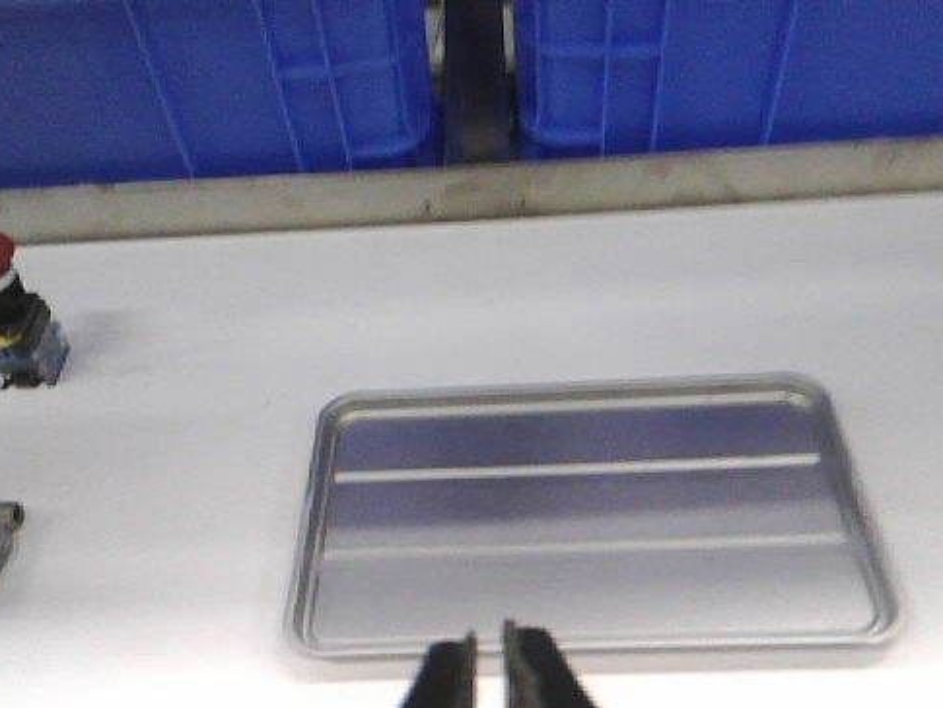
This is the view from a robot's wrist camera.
The true length of the silver tray, not its pixel size, is 9.2 inches.
